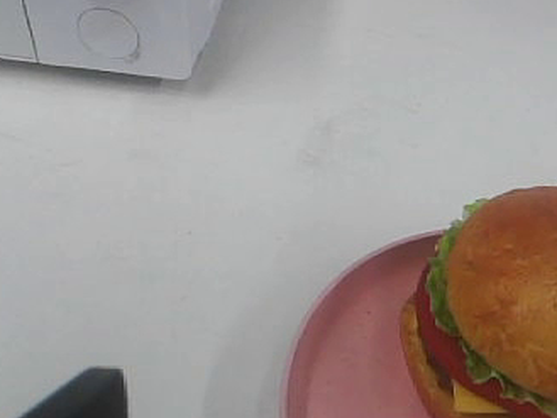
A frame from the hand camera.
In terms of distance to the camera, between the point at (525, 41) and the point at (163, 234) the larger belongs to the point at (525, 41).
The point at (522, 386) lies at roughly 30.7 centimeters from the camera.
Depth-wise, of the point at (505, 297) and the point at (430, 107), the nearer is the point at (505, 297).
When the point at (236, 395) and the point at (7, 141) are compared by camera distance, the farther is the point at (7, 141).
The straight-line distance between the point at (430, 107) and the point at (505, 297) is 22.9 centimeters.
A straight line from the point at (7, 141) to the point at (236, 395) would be 22.1 centimeters long.
